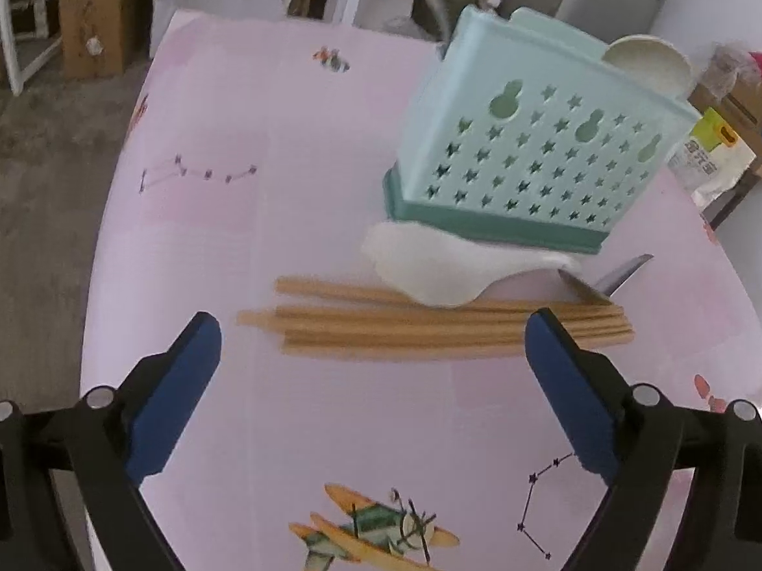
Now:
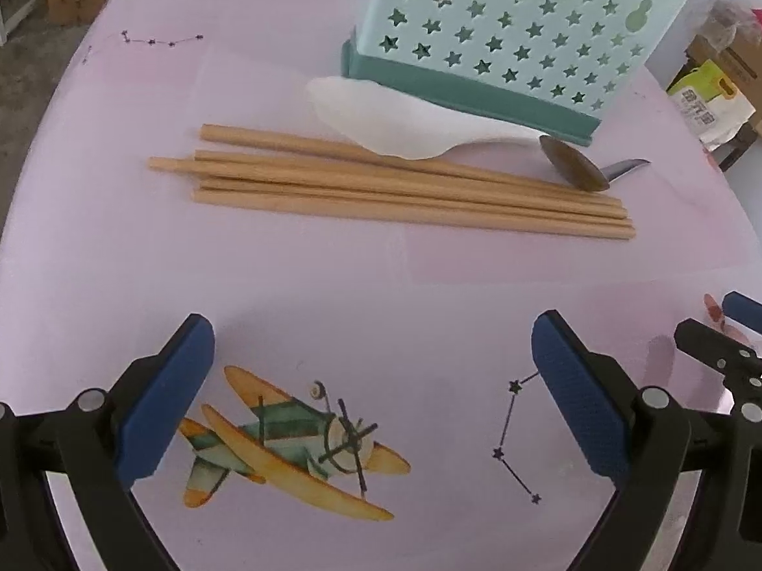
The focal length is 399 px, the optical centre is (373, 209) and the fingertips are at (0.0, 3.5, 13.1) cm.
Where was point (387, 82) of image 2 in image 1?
[428, 221]
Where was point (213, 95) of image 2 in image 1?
[277, 240]
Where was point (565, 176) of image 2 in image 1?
[578, 297]
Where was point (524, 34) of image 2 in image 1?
[549, 176]
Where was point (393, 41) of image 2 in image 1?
[435, 189]
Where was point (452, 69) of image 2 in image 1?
[484, 208]
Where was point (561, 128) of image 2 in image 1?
[575, 243]
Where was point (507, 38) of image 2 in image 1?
[534, 181]
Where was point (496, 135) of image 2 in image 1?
[523, 268]
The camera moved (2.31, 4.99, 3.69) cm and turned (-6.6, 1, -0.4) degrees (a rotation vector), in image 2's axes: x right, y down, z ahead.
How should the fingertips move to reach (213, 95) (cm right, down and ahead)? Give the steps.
Match in image 1: (277, 240)
Lens distortion: too large to triangulate
Depth by eye ≈ 18.5 cm
Right of the camera ≈ -8.1 cm
Down from the camera ≈ -5.8 cm
Offset = (right, down, depth) - fingertips = (-8.1, -5.8, 18.5) - (0.0, 3.5, 13.1) = (-8.1, -9.3, 5.4) cm
Between the fingers? no
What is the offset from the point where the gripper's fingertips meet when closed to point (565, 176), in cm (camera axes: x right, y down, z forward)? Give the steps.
Match in image 1: (578, 297)
Lens distortion: too large to triangulate
Depth by eye ≈ 21.5 cm
Right of the camera ≈ 11.3 cm
Down from the camera ≈ -1.9 cm
Offset = (right, down, depth) - fingertips = (11.3, -1.9, 21.5) - (0.0, 3.5, 13.1) = (11.3, -5.4, 8.4) cm
Between the fingers? no
